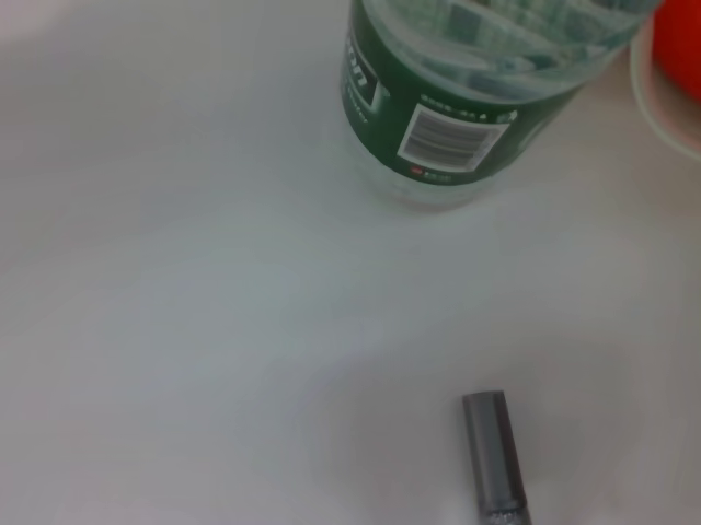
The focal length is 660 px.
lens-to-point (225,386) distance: 19.7 cm
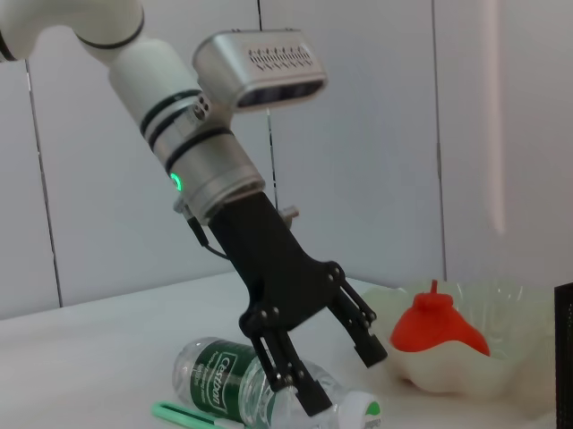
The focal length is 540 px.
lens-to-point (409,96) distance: 73.2 cm
